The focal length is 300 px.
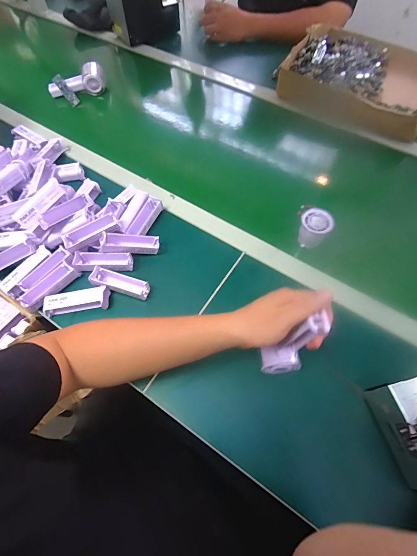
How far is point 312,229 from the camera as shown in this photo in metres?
0.54

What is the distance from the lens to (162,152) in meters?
2.22

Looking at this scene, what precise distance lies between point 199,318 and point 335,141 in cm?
230.1

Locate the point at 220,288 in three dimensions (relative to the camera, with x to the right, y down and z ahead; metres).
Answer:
(0.022, 0.018, 0.535)

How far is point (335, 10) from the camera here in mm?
847

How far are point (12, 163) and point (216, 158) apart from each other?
5.928 ft

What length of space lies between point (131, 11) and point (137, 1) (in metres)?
0.03

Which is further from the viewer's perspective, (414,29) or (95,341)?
(414,29)

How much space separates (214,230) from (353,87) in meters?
0.54

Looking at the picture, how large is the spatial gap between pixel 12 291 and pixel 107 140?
189.6 cm

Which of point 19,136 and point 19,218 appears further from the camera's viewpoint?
point 19,136

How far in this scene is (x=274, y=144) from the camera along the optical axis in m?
2.39

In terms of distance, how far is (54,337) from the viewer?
0.39 m

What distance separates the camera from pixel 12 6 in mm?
1046

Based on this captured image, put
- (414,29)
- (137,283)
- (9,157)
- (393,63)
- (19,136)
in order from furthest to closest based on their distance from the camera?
(414,29)
(393,63)
(19,136)
(9,157)
(137,283)

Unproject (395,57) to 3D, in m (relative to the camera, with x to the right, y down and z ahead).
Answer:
(0.522, -0.615, 0.819)

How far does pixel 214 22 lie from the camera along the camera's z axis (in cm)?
88.1

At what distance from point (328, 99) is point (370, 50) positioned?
249 millimetres

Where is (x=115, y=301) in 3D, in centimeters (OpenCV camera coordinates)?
(-16.5, 4.1, 53.4)

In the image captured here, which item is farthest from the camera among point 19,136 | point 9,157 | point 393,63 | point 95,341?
point 393,63

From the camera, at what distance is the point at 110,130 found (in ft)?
6.75

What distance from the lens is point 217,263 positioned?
1.832 feet

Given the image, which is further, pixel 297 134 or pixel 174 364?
pixel 297 134
